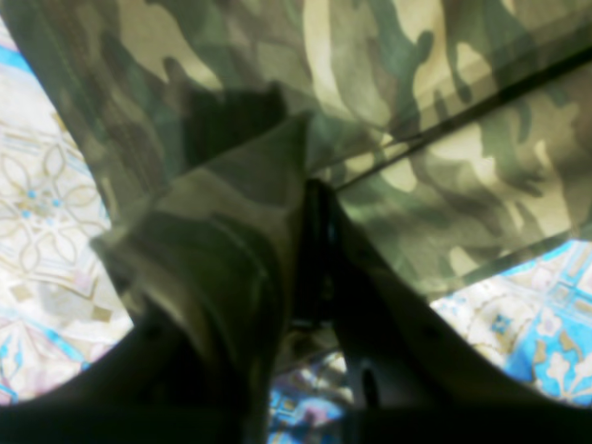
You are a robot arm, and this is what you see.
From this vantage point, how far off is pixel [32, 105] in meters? 0.115 metres.
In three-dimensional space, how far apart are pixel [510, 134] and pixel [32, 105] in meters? 0.172 metres.
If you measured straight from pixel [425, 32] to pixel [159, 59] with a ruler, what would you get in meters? 0.093 metres.
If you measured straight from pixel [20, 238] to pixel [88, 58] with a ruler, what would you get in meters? 0.073 metres.
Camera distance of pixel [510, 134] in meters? 0.126 metres.
